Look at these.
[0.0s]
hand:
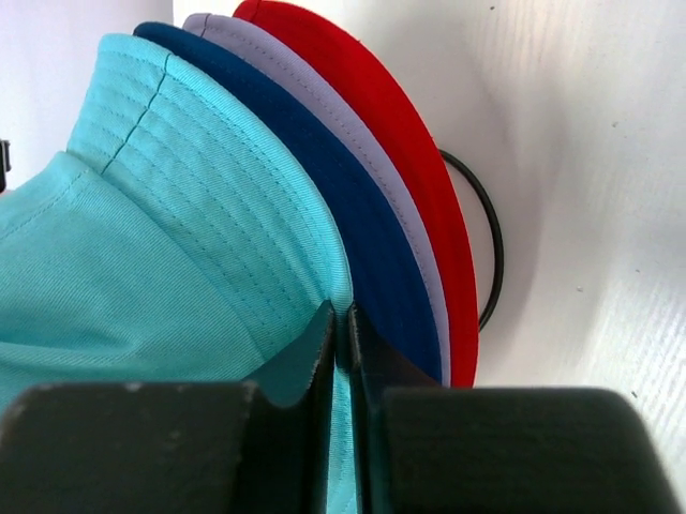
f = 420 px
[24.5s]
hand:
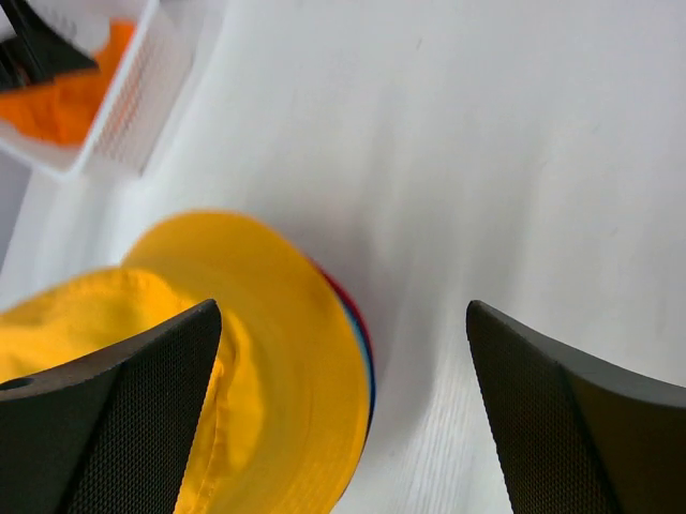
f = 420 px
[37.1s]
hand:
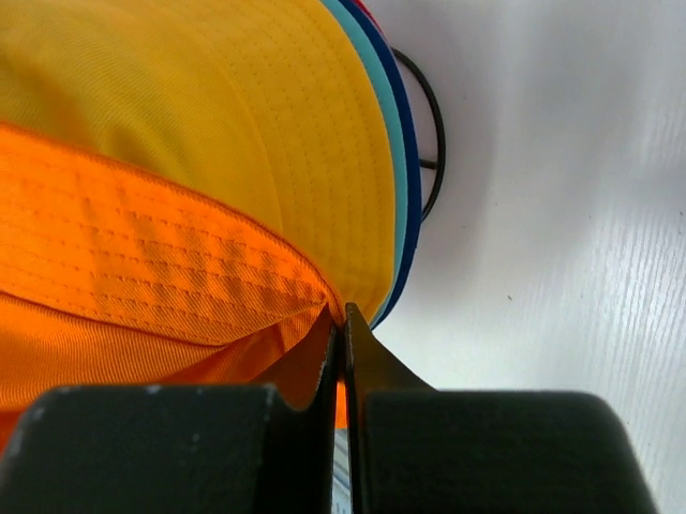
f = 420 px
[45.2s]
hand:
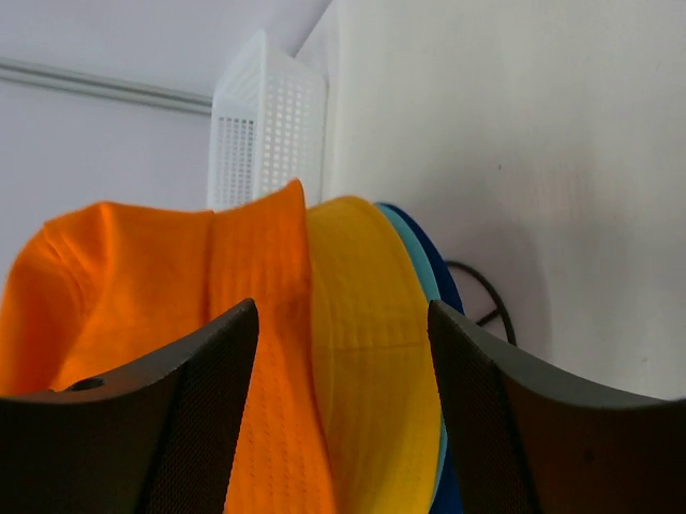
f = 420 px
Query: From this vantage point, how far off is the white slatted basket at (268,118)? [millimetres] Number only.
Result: 513
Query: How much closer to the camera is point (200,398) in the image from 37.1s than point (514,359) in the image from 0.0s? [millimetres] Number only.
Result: 207
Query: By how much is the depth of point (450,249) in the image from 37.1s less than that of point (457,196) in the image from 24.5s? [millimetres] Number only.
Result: 113
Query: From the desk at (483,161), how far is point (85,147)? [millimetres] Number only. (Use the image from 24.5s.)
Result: 437
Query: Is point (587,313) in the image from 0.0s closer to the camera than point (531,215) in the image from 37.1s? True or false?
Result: True.
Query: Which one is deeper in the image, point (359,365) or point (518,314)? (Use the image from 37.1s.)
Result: point (518,314)
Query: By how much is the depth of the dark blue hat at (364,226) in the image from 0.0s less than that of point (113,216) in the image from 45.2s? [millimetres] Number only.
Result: 56
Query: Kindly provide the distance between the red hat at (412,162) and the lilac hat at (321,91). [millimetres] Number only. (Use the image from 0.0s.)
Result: 40
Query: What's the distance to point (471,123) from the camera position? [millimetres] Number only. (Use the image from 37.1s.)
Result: 249
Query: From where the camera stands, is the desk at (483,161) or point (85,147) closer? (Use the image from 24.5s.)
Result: desk at (483,161)
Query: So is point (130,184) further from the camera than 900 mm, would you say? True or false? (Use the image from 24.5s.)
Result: False.
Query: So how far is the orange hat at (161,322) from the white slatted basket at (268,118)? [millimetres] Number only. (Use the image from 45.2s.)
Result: 392
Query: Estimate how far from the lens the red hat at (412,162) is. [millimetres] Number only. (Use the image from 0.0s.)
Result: 150
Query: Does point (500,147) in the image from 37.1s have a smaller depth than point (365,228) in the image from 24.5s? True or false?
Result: True.
